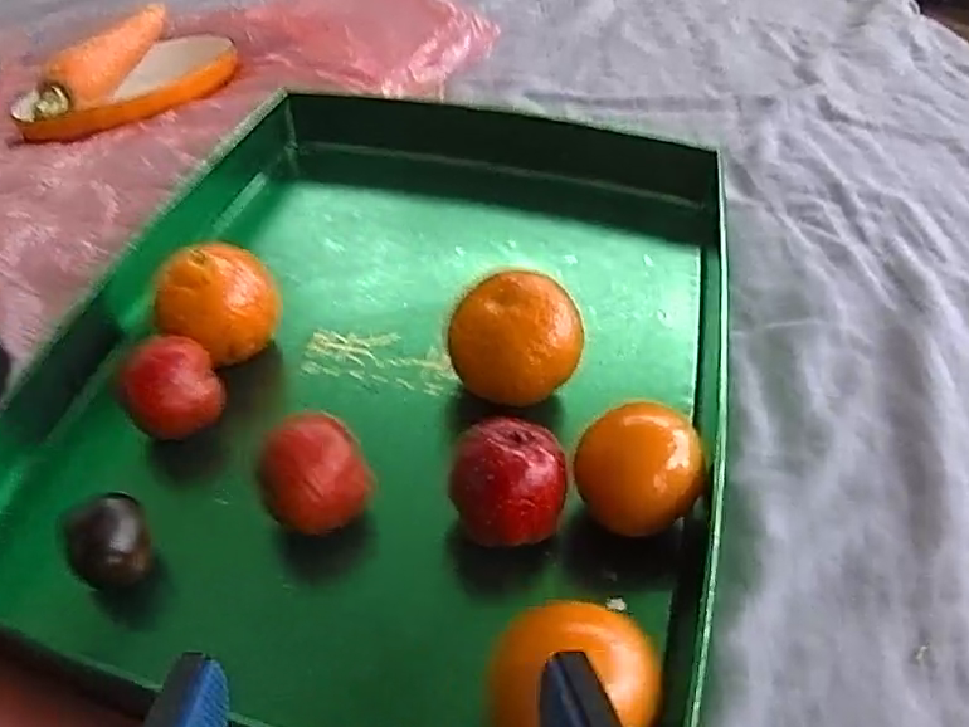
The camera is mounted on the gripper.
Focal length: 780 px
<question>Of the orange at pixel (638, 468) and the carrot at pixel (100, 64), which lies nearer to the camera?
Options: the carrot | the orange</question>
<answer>the orange</answer>
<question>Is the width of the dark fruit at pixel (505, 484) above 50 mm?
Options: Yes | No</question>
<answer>No</answer>
